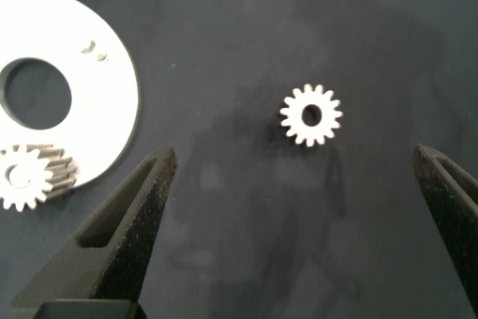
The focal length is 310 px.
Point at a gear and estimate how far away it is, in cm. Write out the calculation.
Position in the image: (310, 134)
Edges: (293, 90), (325, 136)
Span in the image = √((325 - 293)² + (136 - 90)²) = 56 px
Physical span ≈ 3.8 cm
Distance = focal length × physical span / span in the image = 310 × 3.8 / 56 = 21.0 cm
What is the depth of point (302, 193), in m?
0.240
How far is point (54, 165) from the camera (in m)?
0.200
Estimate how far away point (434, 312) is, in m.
0.262
